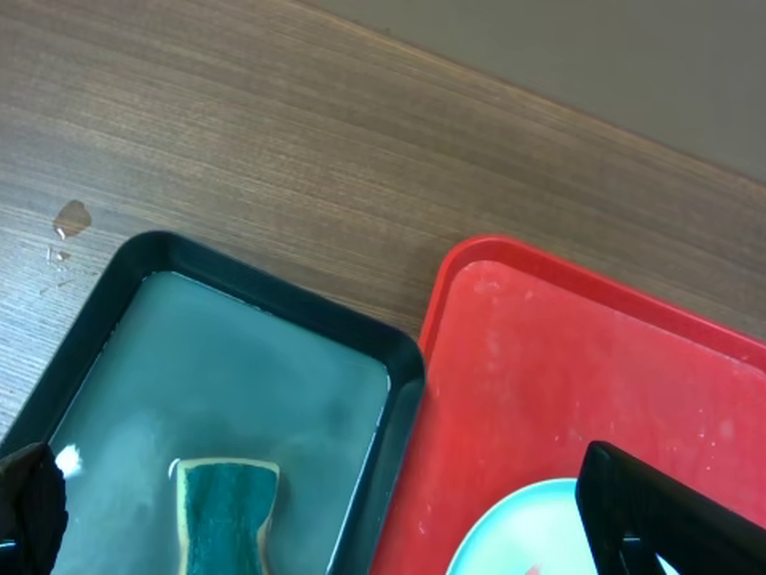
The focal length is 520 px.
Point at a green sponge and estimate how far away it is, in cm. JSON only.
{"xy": [227, 486], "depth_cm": 26.7}
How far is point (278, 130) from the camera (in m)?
0.38
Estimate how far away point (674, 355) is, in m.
0.37
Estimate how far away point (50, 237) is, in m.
0.32
